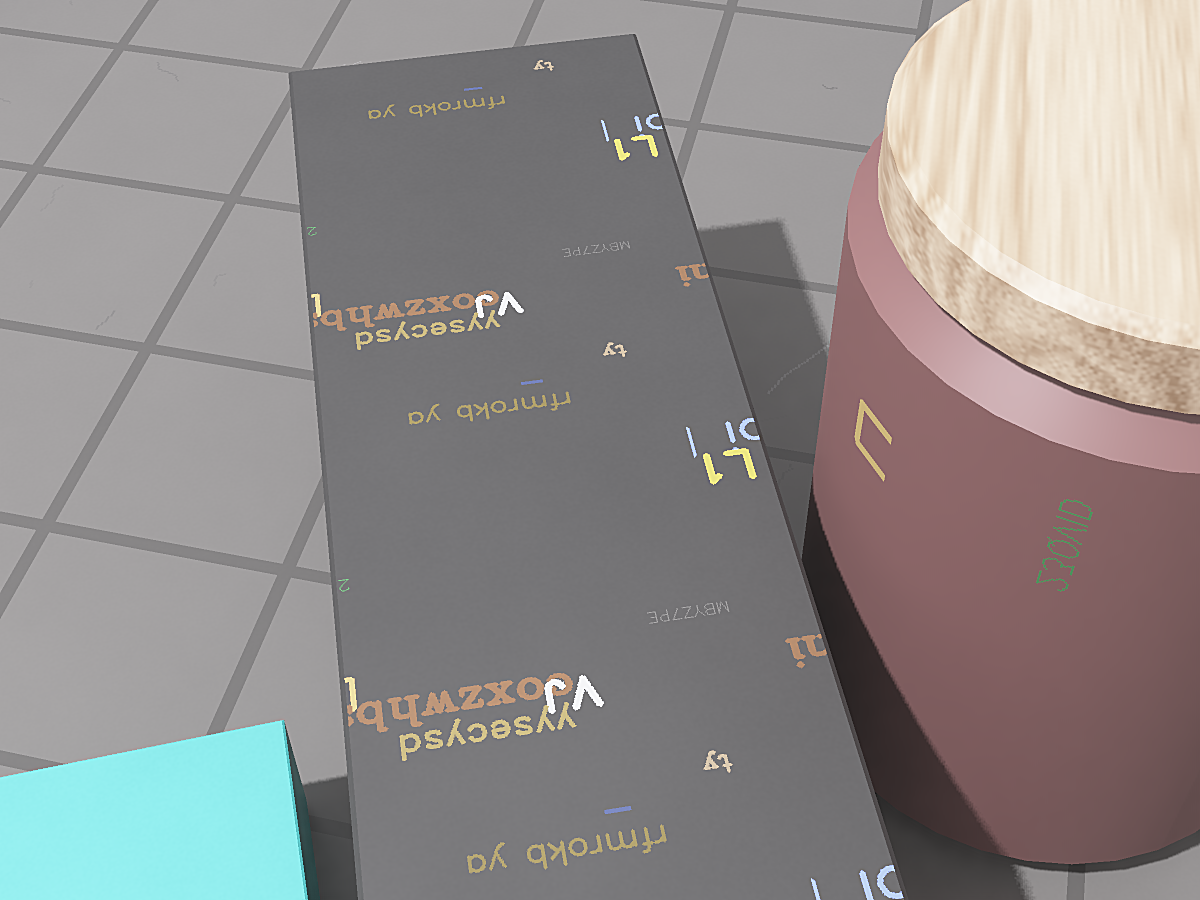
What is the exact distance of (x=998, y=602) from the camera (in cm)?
24.3

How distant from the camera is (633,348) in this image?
0.28 metres

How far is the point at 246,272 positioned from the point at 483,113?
0.326ft

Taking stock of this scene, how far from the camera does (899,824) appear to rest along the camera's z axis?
0.988ft

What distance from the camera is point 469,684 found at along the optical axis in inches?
9.35

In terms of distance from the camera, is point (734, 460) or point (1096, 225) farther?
point (734, 460)

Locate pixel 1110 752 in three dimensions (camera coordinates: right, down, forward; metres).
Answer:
(0.079, 0.047, 0.262)

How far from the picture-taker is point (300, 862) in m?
0.27

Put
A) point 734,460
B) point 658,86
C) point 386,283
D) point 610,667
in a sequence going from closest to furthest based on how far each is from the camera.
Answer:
point 610,667 < point 734,460 < point 386,283 < point 658,86

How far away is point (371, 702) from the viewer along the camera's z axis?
23.6cm

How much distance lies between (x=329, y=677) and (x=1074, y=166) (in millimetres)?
172

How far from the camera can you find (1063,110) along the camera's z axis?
0.748 ft

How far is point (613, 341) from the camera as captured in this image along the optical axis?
0.924ft

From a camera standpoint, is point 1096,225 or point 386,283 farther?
point 386,283

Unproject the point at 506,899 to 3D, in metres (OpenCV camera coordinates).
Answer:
(-0.012, 0.057, 0.216)

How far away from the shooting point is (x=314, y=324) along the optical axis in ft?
0.94

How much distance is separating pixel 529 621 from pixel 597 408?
0.140 feet

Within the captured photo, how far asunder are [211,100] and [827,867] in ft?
0.97

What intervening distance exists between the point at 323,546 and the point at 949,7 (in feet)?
0.79

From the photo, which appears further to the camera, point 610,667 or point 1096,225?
point 610,667

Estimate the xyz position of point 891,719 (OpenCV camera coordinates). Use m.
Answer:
(0.048, 0.045, 0.281)

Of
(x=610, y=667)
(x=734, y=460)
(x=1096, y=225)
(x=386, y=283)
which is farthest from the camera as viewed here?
(x=386, y=283)

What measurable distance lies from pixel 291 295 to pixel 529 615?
0.17 m
